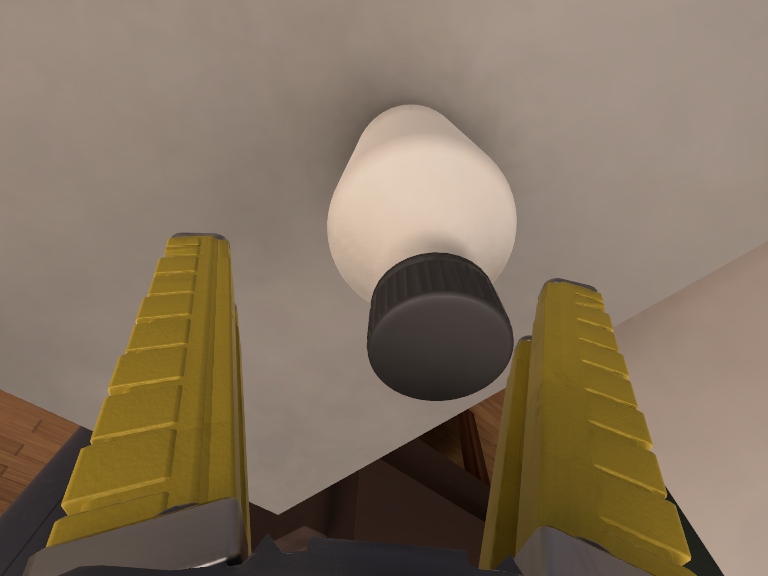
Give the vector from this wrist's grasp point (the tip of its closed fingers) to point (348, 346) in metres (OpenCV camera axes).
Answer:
(-0.032, 0.048, 0.167)

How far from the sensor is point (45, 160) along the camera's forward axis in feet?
0.758

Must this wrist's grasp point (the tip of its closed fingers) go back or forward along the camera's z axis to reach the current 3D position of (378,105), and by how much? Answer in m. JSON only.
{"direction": "forward", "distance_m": 0.062}

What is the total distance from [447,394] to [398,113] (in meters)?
0.142

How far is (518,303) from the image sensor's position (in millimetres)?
284

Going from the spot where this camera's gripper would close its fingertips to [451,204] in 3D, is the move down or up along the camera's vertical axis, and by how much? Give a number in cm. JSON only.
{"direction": "up", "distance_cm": 2.9}

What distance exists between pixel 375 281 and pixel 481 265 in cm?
3.2

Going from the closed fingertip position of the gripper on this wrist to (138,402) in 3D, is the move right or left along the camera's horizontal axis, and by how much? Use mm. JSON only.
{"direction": "left", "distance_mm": 47}

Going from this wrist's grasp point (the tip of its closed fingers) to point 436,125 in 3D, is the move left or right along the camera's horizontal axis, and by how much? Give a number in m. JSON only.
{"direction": "right", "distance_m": 0.019}

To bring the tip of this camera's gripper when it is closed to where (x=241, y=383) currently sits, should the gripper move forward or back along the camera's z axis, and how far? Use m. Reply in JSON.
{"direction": "back", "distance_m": 0.033}

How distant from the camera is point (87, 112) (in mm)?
215

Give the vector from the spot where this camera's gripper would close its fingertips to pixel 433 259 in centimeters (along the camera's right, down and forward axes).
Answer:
(1.1, -1.2, -6.7)

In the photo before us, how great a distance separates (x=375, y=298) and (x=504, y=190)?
62 mm

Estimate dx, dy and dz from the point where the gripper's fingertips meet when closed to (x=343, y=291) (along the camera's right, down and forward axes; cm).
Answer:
(-3.3, -0.2, 13.5)

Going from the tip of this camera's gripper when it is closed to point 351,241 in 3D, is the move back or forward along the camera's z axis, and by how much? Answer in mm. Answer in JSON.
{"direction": "back", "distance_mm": 36}

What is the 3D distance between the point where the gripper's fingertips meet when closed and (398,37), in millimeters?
151

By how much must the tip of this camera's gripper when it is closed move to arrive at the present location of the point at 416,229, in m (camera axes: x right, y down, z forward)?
(0.009, -0.021, -0.052)

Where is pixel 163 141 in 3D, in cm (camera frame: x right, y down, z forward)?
(-14.3, -9.5, 22.3)

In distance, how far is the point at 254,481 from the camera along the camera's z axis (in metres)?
0.439

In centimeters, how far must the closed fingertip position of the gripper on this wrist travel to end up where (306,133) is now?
13.5
